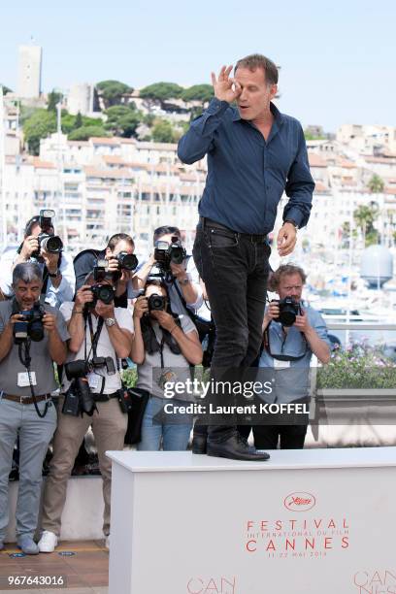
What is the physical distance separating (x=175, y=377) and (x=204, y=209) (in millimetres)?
1424

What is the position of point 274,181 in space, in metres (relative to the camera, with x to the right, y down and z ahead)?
(0.29, -0.44, 4.47)

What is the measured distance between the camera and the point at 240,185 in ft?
14.5

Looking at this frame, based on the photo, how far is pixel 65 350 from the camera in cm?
582

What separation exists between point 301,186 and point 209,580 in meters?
1.57

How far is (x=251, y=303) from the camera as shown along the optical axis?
4555 mm

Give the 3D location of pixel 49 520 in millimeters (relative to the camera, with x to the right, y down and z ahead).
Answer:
(-743, 1116, 5918)

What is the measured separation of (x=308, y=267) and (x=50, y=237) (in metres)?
55.9

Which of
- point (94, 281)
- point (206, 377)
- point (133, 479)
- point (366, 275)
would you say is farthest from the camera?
point (366, 275)

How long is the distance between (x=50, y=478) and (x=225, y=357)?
6.17 ft

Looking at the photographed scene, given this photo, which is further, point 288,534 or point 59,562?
point 59,562

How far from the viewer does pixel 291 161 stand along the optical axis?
4.55m

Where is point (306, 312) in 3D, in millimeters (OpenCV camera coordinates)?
(547, 76, 5996)

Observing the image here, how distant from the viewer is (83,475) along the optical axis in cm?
623

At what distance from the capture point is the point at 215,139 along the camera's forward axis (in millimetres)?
4402

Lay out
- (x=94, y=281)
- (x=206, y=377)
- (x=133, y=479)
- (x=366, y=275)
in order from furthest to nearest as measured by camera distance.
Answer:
(x=366, y=275)
(x=94, y=281)
(x=206, y=377)
(x=133, y=479)

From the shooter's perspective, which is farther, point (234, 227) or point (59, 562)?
point (59, 562)

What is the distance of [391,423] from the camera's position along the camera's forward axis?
695cm

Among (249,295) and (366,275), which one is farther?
(366,275)

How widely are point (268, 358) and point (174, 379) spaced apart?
1.62 feet

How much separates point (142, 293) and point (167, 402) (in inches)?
26.8

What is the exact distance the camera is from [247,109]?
14.2ft

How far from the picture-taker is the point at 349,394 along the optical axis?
6.95 m
